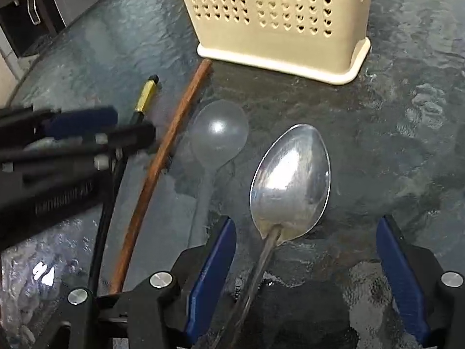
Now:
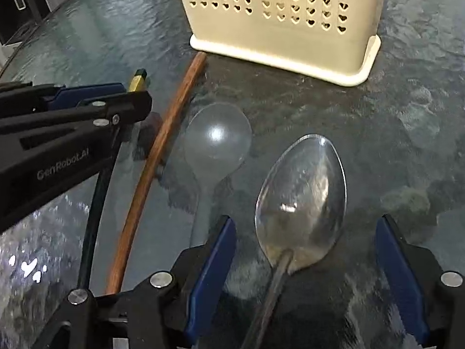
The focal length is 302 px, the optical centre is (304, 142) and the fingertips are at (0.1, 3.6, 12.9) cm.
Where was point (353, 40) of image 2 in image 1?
[339, 42]
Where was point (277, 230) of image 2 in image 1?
[268, 208]
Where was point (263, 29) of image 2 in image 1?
[260, 36]
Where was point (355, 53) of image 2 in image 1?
[343, 54]
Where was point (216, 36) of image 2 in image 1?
[219, 44]
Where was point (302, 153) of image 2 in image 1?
[291, 142]
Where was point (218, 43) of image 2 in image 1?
[222, 50]
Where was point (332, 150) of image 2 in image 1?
[319, 137]
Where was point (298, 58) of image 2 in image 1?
[292, 60]
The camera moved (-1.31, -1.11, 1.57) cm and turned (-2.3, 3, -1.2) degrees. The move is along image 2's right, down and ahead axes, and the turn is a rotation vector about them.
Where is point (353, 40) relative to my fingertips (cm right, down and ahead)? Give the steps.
Match in image 1: (339, 42)
Lens distortion: small
Without the rotation = (339, 42) rotated by (2.3, -3, 1.2) degrees = (326, 29)
Parallax in x = 326 - 353 = -27 px
Pixels from centre = 326 - 304 = 22 px
Depth = (focal length × move right - pixels from centre × move ahead) / parallax = (302 × (-1.31) - 22 × 1.57) / (-27) = (-395.62 - 34.54) / (-27) = -430.16 / (-27) = 15.9 cm
Right of the camera ≈ 2.7 cm
Down from the camera ≈ -5.6 cm
From the fingertips = (right, down, depth) - fingertips = (2.7, -5.6, 15.9) - (0.1, 3.6, 12.9) = (2.6, -9.2, 3.0) cm
Would closing now pinch that exact spot? no
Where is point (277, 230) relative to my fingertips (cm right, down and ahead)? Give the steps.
Match in image 1: (268, 208)
Lens distortion: small
Without the rotation = (268, 208) rotated by (2.3, -3, 1.2) degrees = (251, 195)
Parallax in y = 195 - 230 = -35 px
Pixels from centre = 195 - 142 = 53 px
Depth = (focal length × move down - pixels from centre × move ahead) / parallax = (302 × (-1.11) - 53 × 1.57) / (-35) = (-335.22 - 83.21) / (-35) = -418.43 / (-35) = 12.0 cm
Right of the camera = (x - centre x) × depth / focal length = (277 - 304) × 12.0 / 302 = -1.1 cm
Down from the camera = (y - centre y) × depth / focal length = (230 - 142) × 12.0 / 302 = 3.5 cm
From the fingertips = (right, down, depth) - fingertips = (-1.1, 3.5, 12.0) - (0.1, 3.6, 12.9) = (-1.2, -0.1, -0.9) cm
Would closing now pinch that exact spot? yes
